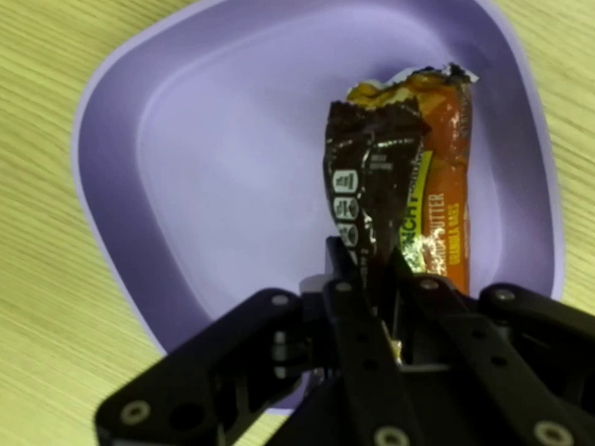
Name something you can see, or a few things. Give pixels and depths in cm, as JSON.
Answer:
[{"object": "purple plastic plate", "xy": [225, 186], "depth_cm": 21.3}, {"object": "orange-wrapped granola bar", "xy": [447, 173], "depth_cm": 17.1}, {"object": "dark-brown wrapped bar", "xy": [376, 164], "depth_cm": 13.2}]

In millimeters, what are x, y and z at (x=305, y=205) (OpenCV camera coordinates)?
(4, -8, 209)

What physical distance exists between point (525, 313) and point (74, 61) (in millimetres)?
205

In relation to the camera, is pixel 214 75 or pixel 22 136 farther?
pixel 22 136

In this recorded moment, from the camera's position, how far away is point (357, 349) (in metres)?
0.09

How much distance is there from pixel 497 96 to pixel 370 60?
50 mm

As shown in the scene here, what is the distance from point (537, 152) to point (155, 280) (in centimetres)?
17.5

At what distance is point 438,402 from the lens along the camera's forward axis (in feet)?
0.28

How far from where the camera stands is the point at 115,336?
10.37 inches

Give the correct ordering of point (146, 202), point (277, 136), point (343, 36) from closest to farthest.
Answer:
point (343, 36)
point (277, 136)
point (146, 202)

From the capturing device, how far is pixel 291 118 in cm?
19.4

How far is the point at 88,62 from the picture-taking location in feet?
0.66

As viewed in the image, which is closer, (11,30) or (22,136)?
(11,30)

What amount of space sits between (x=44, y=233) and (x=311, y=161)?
0.507 ft

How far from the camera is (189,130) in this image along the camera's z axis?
0.20 metres

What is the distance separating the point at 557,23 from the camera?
16.7 centimetres

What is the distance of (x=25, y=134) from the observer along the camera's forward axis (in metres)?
0.22

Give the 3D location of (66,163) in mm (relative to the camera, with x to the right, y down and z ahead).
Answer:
(-117, -30, 224)
